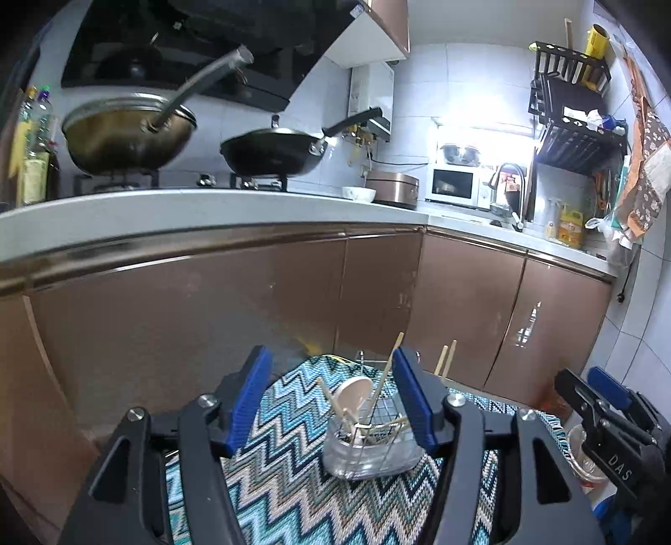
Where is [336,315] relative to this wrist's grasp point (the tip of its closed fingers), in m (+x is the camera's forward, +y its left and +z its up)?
(0.469, -0.013, -0.043)

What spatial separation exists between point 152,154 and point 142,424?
0.51m

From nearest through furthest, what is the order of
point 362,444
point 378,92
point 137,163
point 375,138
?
point 362,444, point 137,163, point 378,92, point 375,138

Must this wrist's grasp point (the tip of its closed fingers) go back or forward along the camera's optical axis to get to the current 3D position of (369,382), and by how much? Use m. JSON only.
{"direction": "forward", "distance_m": 0.142}

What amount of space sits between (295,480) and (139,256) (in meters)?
0.33

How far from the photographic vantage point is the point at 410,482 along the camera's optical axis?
26.2 cm

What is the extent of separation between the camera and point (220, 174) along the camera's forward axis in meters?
0.82

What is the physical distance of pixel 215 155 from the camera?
0.78m

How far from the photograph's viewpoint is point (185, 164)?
0.70 m

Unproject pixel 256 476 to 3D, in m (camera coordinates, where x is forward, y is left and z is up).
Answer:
(0.256, 0.098, -0.254)

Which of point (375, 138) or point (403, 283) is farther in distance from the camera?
point (375, 138)

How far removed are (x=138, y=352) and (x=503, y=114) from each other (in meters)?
1.89

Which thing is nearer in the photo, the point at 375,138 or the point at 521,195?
the point at 521,195

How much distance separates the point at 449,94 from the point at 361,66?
2.001ft

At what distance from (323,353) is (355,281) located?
190 millimetres

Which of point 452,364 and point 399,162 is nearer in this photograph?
point 452,364

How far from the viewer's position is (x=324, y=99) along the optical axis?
43.56 inches

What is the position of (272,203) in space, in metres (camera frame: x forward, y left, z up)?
(0.355, 0.086, 0.114)

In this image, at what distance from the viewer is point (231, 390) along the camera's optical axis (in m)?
0.08

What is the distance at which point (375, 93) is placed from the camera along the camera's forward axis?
3.863 ft

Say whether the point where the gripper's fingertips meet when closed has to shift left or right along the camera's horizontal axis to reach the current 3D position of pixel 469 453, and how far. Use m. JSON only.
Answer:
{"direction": "right", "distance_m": 0.038}

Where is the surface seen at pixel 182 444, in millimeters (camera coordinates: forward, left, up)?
(54, 43, -47)

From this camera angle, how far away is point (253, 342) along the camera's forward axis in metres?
0.40

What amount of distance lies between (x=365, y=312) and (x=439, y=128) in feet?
4.50

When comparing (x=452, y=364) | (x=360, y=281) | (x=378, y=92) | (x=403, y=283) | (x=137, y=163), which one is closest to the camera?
(x=137, y=163)

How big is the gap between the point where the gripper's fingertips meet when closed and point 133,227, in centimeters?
23.9

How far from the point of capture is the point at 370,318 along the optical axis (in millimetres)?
773
